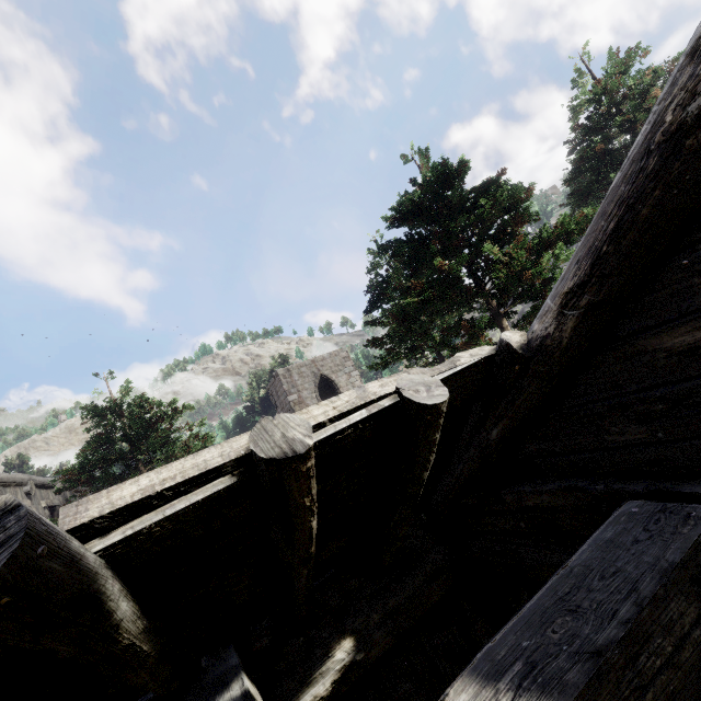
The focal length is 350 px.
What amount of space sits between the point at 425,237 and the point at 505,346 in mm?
7764

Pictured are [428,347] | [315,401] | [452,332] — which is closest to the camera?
[428,347]

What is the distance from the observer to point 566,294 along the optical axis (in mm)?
2027

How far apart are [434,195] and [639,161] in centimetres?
769

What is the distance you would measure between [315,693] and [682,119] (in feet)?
14.0

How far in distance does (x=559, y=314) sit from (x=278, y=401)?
26.5m

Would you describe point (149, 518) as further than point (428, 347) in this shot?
No

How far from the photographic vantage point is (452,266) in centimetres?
739

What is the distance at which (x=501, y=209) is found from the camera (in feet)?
25.4

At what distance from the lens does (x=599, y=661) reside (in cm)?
110

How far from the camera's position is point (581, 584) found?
4.78 ft

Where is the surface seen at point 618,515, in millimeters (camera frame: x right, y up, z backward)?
(1371, -844, -1795)

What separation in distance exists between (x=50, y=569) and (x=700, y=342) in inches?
108

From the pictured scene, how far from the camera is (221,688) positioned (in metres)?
2.11

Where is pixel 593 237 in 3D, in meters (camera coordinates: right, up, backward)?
(1.31, 0.61, -1.89)

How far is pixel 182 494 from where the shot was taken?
4.86ft

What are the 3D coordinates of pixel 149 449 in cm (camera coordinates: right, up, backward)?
(-641, -316, -1118)

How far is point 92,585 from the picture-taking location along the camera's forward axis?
3.89 ft

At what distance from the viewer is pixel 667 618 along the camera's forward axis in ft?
4.07

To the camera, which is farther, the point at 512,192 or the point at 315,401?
the point at 315,401

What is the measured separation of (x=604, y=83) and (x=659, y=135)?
52.9ft

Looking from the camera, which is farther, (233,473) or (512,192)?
(512,192)

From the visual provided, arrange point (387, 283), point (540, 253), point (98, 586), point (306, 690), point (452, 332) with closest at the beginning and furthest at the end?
point (98, 586) < point (306, 690) < point (540, 253) < point (452, 332) < point (387, 283)
